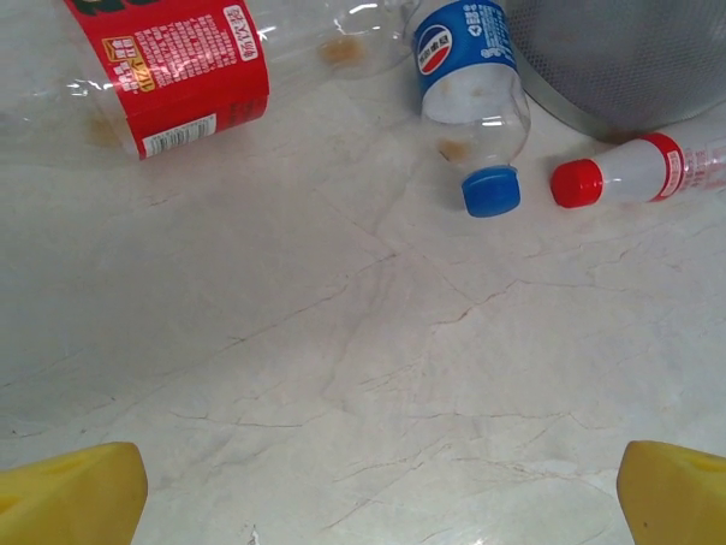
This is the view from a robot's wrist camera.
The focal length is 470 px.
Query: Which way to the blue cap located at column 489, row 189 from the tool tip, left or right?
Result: Right, that's it.
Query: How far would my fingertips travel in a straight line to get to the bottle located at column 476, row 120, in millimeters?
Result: It measures 215 mm.
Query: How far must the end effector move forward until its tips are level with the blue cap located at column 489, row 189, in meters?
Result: The blue cap located at column 489, row 189: 0.183 m.
